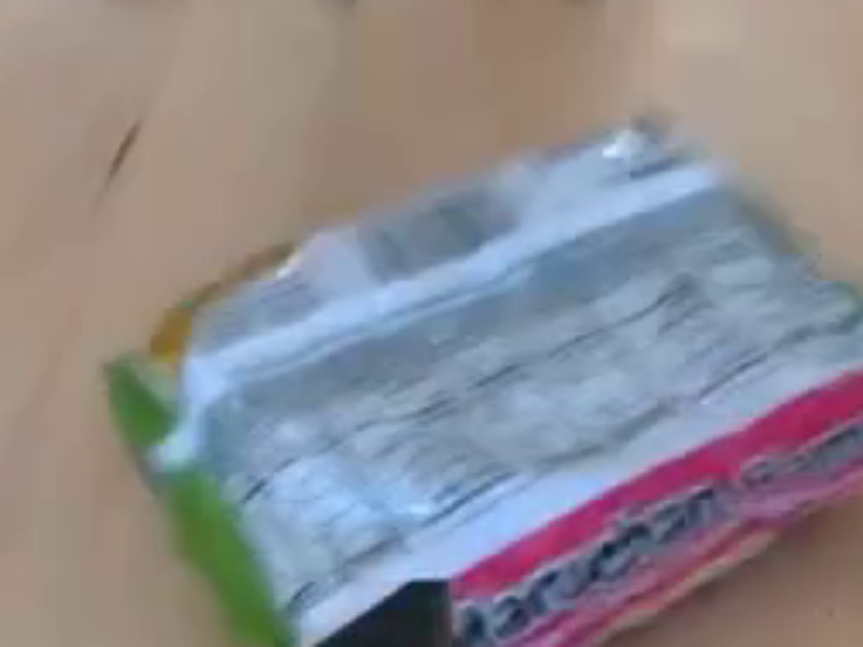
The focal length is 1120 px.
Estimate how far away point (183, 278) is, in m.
0.261
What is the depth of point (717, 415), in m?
0.187
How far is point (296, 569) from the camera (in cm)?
17.5
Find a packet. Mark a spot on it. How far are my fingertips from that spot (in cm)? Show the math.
Where the fingertips would meet: pixel (682, 646), depth ≈ 10.9 cm
Packet: pixel (525, 391), depth ≈ 19.2 cm
Ahead = object depth − fingertip depth = 19.2 − 10.9 = 8.3 cm
Right of the fingertips ≈ -1.9 cm
Down from the fingertips ≈ -3.0 cm
Straight-line distance = √(ahead² + right² + down²) = √(8.3² + (-1.9)² + (-3.0)²) = 9.0 cm
